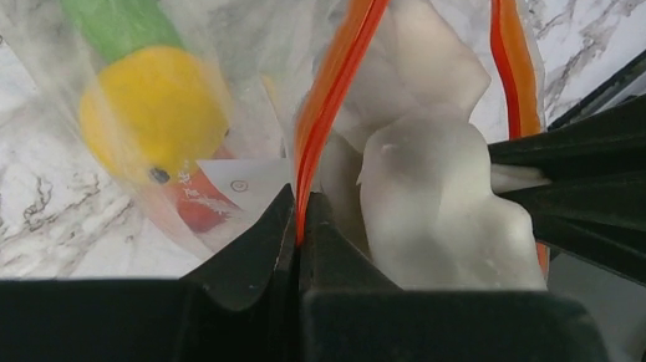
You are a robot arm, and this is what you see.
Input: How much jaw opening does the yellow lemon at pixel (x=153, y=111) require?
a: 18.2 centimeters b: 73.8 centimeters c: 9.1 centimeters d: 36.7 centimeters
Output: c
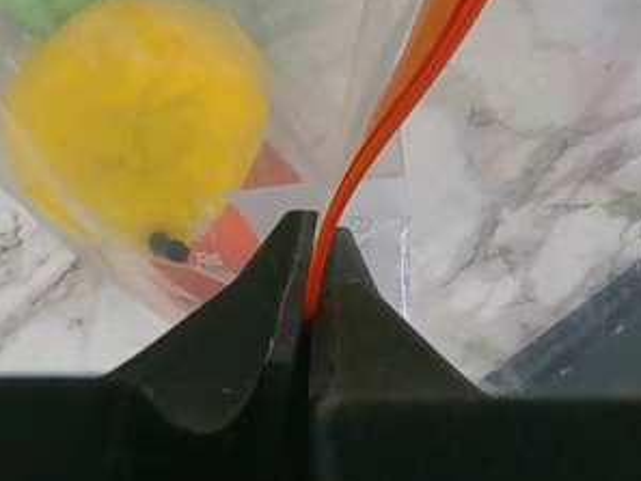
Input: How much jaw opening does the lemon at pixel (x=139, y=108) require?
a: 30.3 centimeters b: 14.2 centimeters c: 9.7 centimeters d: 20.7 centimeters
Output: c
